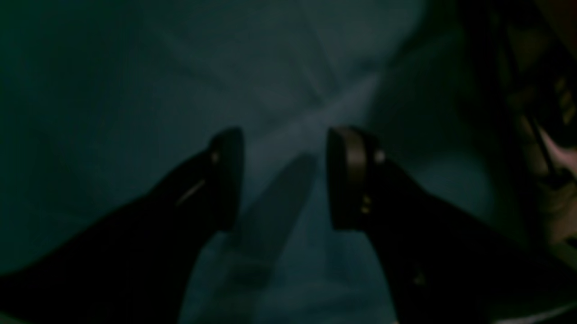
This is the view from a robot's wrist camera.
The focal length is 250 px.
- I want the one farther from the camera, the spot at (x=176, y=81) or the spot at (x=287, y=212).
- The spot at (x=287, y=212).
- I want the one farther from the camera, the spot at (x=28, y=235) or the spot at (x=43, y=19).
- The spot at (x=28, y=235).
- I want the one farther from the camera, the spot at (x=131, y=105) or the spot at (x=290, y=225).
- The spot at (x=290, y=225).
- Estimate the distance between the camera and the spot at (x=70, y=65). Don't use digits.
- Eleven centimetres.
